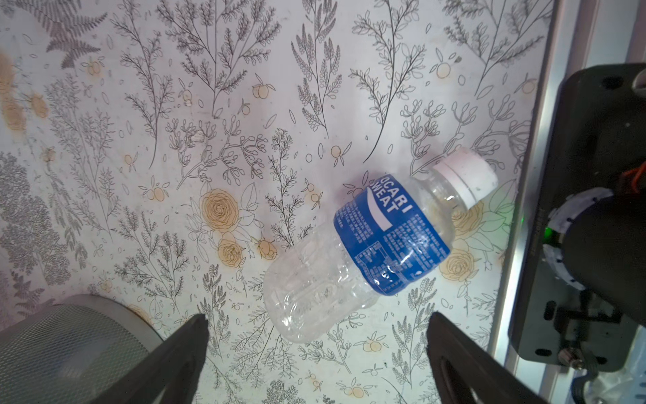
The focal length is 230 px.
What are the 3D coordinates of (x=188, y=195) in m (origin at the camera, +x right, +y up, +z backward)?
(-0.127, 0.003, -0.219)

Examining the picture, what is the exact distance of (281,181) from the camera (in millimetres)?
198

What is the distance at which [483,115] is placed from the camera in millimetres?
159

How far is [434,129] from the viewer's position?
16.7 cm

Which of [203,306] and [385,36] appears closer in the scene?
[385,36]

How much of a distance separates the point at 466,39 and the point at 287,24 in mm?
125

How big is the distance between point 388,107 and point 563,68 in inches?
4.26

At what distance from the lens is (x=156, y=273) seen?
0.250 metres

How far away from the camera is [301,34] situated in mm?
169

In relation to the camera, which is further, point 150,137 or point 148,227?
point 148,227

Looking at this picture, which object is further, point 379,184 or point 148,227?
point 148,227

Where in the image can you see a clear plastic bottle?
[367, 244]

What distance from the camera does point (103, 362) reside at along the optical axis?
0.734 ft

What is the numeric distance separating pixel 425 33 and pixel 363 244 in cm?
14.0

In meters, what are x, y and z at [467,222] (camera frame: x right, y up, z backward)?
(0.117, -0.018, -0.177)

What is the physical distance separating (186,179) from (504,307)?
0.298 m

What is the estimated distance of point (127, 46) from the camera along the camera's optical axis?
0.197m

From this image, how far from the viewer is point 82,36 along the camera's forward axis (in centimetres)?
20.3
